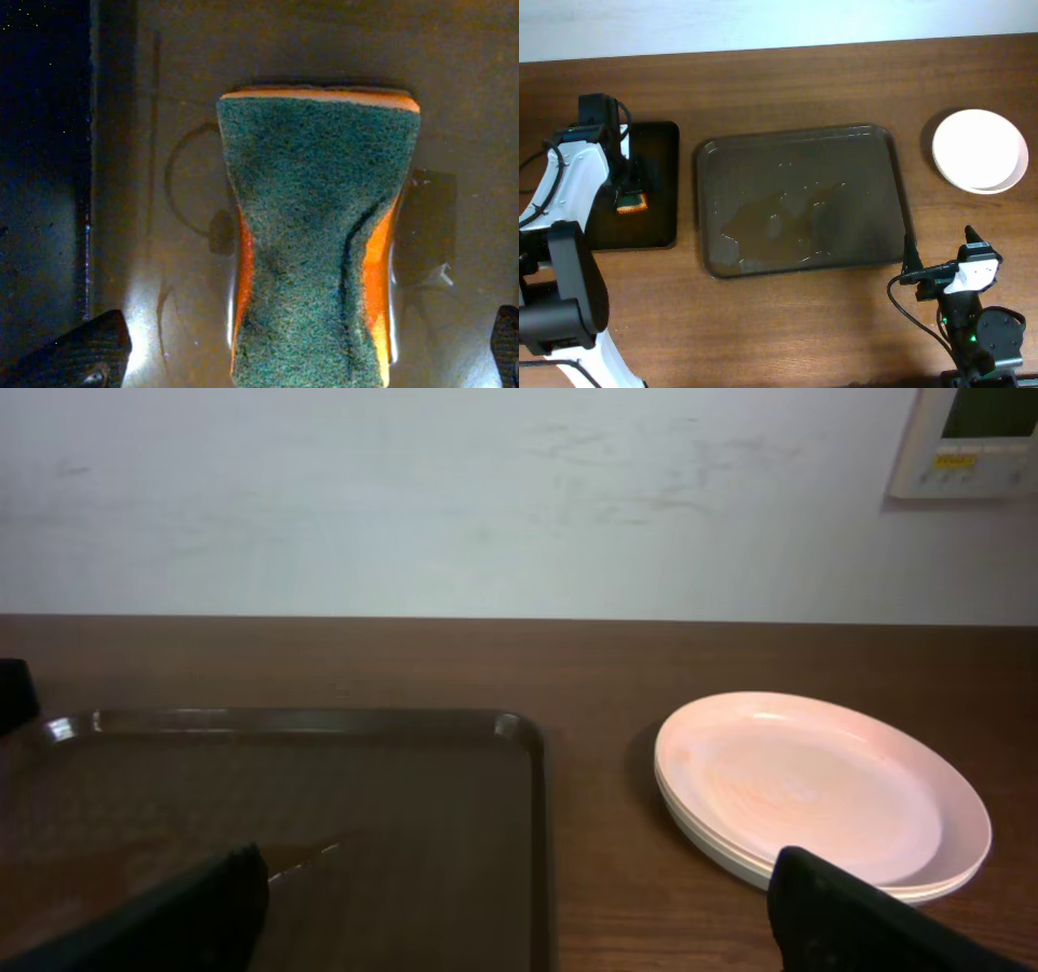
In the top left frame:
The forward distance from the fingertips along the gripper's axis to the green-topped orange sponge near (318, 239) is 1.8 cm.
